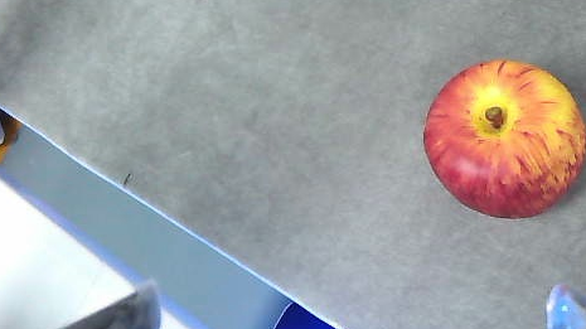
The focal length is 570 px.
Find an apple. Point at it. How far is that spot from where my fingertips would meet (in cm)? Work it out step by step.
Where the fingertips would meet: at (358, 302), depth ≈ 13.4 cm
Apple: at (504, 125), depth ≈ 25.1 cm
Forward = object depth - fingertip depth = 25.1 - 13.4 = 11.7 cm
Right of the fingertips ≈ 6.4 cm
Down from the fingertips ≈ -5.6 cm
Total distance = √(forward² + right² + down²) = √(11.7² + 6.4² + (-5.6)²) = 14.5 cm
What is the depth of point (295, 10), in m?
0.386
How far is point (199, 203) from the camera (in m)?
0.378
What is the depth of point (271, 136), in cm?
36.9
